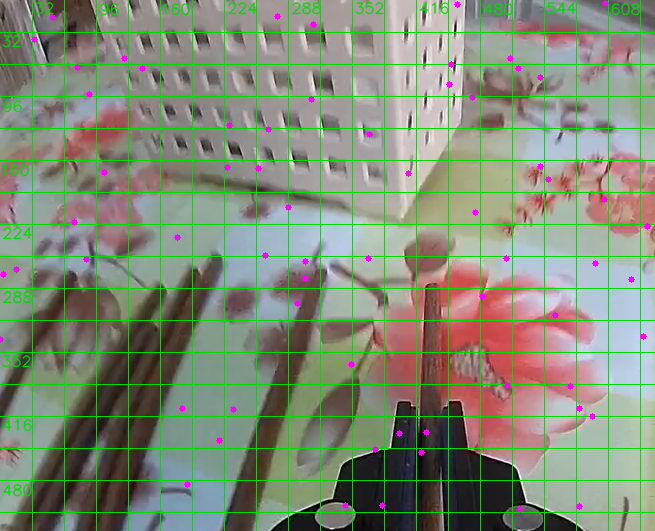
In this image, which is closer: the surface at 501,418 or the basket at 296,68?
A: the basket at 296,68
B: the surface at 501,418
B
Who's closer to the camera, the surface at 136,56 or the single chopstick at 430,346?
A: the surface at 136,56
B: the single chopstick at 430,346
B
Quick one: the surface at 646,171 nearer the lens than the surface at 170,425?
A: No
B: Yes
A
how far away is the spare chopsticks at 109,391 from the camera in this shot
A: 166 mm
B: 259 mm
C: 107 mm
A
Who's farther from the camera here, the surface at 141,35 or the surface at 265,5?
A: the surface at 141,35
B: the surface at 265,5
A
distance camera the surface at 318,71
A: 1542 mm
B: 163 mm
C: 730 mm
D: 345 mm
B
